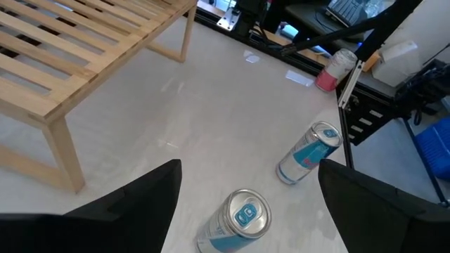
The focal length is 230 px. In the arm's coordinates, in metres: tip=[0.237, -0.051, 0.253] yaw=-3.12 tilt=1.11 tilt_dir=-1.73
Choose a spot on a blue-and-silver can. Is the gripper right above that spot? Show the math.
Blue-and-silver can: pixel (320, 140)
Going straight down, the gripper lands: below the image
Gap right in the image: about 0.186 m
Gap up in the image: about 0.160 m
Image right, in the arm's axes = (cos(yaw), sin(yaw)) = (cos(-3.12), sin(-3.12)) = (-1.000, -0.022)
Image up, in the arm's axes = (-sin(yaw), cos(yaw)) = (0.022, -1.000)
Move = gap right * image right + gap up * image up = 0.186 * (-1.000, -0.022) + 0.160 * (0.022, -1.000) = (-0.182, -0.164) m
New position = tip + move = (0.237, -0.051) + (-0.182, -0.164) = (0.055, -0.215) m
Length of the move = sqrt((-0.182)^2 + (-0.164)^2) = 0.245 m
Lined up (within 0.02 m)? 0.245 >= 0.02, so no
